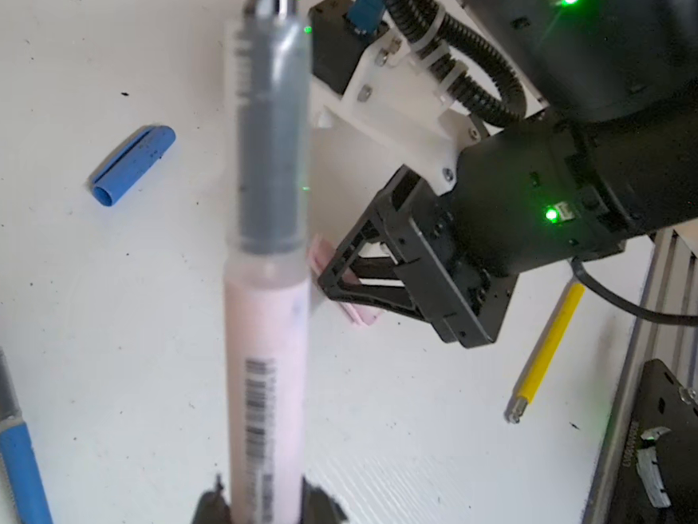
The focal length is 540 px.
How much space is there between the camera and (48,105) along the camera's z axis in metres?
0.253

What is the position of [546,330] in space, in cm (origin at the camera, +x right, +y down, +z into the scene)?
(14.4, 4.6, 43.9)

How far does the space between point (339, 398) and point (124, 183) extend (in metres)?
0.157

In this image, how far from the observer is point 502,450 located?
0.362 metres

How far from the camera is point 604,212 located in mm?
197

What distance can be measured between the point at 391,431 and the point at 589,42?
0.222 meters

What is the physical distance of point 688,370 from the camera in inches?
21.32

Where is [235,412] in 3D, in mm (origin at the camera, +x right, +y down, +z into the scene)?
(-16, 19, 73)

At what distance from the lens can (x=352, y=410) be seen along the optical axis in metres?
0.303

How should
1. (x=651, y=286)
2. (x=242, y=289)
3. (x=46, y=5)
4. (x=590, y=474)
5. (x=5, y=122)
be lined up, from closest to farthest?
(x=242, y=289) < (x=5, y=122) < (x=46, y=5) < (x=590, y=474) < (x=651, y=286)

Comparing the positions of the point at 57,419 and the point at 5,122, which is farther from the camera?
the point at 5,122

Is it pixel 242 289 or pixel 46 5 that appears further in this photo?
pixel 46 5

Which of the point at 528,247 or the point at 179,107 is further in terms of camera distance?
the point at 179,107

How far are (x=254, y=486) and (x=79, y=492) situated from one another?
0.170m

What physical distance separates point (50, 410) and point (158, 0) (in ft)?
0.813

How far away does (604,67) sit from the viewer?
15.1 cm

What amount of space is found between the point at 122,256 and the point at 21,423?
85mm

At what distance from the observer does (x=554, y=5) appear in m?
0.141

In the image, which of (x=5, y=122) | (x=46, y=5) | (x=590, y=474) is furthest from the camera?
(x=590, y=474)

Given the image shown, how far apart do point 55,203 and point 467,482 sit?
0.885 feet

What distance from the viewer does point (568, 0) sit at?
0.139 meters

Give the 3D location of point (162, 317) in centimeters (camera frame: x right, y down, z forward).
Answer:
(-9.2, 2.5, 25.3)

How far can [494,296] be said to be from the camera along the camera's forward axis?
24.3cm
